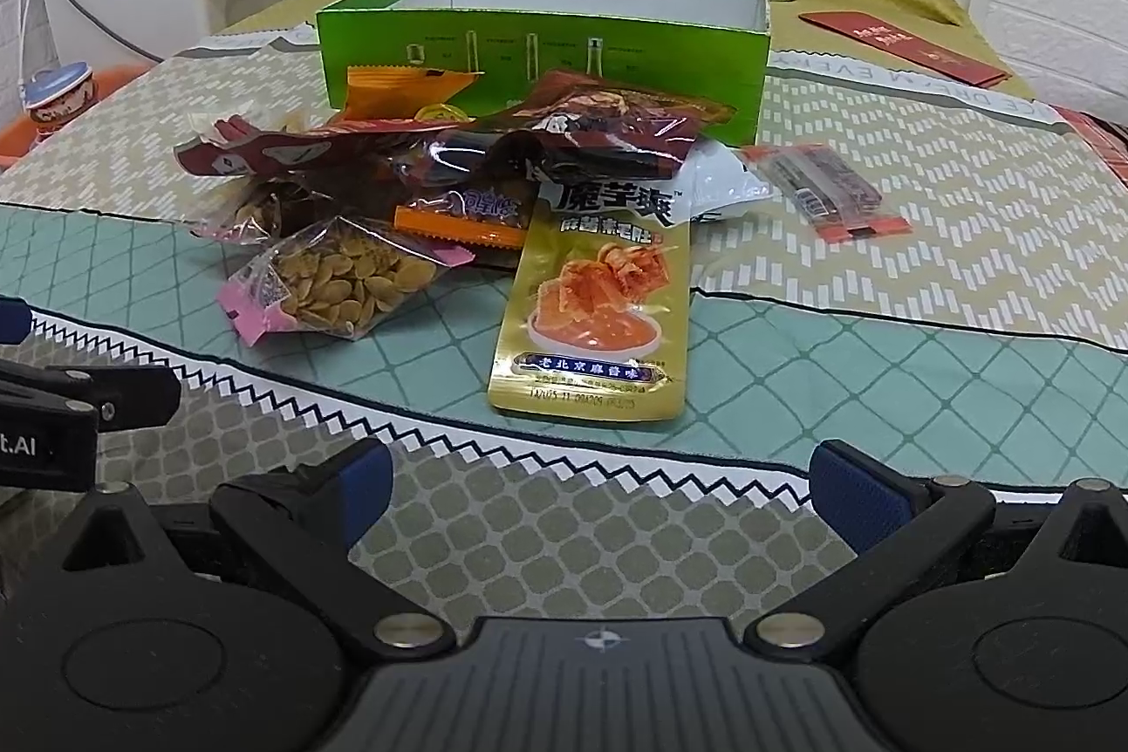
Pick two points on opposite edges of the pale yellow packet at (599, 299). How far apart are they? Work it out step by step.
True size ~ 6.3 cm
Edge pixels: (510, 295), (688, 303)
Size in the image = sqrt((688 - 510)**2 + (303 - 295)**2) = 178 px
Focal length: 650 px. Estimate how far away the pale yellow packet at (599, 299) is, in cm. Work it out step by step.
Depth = focal length * true size / size in the image = 650 * 6.3 / 178 = 23.0 cm
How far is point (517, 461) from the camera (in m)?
0.19
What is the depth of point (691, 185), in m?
0.28
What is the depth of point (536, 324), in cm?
22.3
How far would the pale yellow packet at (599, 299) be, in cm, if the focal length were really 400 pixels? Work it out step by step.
Depth = focal length * true size / size in the image = 400 * 6.3 / 178 = 14.2 cm
